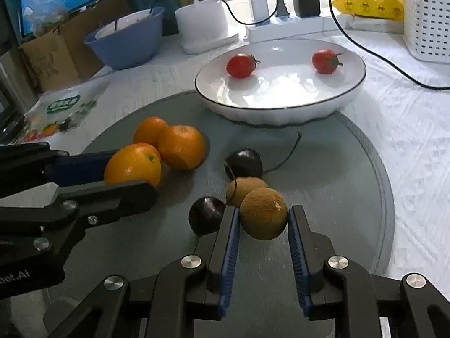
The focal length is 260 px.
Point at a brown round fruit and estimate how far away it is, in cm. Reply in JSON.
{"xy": [262, 208], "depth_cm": 11.3}
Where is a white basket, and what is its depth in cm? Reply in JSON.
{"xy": [439, 11], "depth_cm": 23.5}
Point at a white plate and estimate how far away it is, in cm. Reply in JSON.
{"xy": [286, 91], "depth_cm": 26.7}
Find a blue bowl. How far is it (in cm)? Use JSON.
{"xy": [129, 41], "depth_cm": 36.6}
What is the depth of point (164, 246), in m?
0.16
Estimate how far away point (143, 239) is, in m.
0.16
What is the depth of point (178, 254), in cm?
15.2
